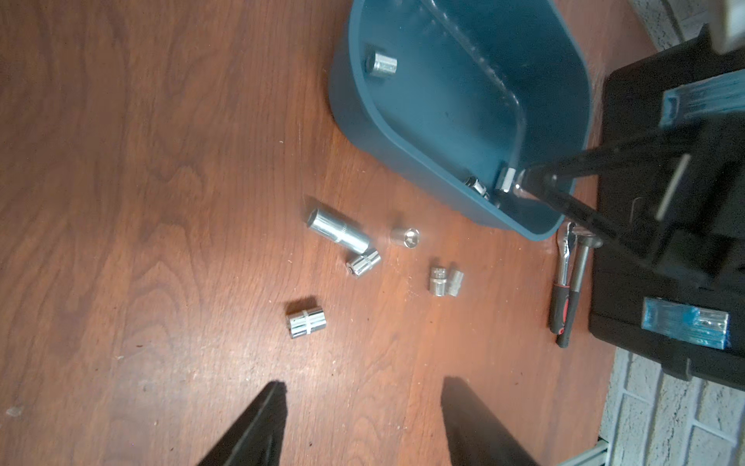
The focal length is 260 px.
Moving straight along its axis, the tool tip reaches the level of the short silver socket at (404,237) after 13.8 centimetres.
The off-center distance of the short silver socket at (404,237) from the gripper centerline is 3.2 centimetres to the right.
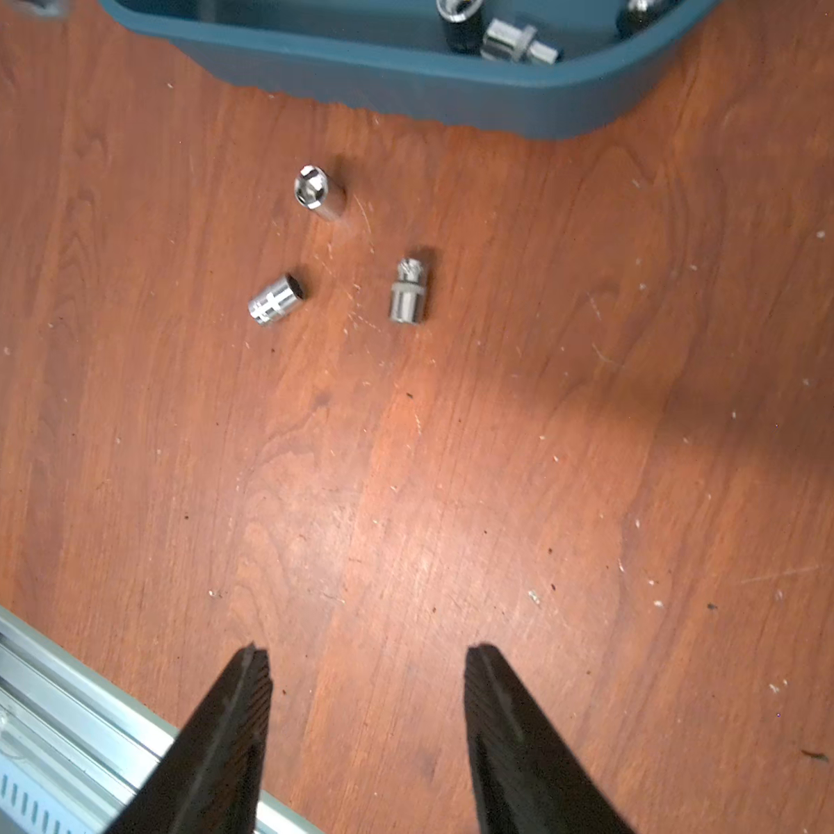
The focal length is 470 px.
Moving straight along its axis, the tool tip reaches the level of the short socket at (277,299) after 15.9 centimetres.
The off-center distance of the short socket at (277,299) from the gripper centerline is 4.8 centimetres to the left.
